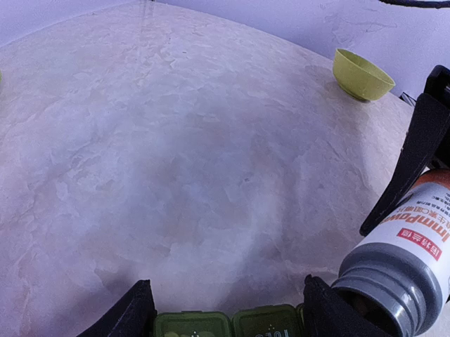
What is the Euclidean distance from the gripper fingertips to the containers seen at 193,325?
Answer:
22 mm
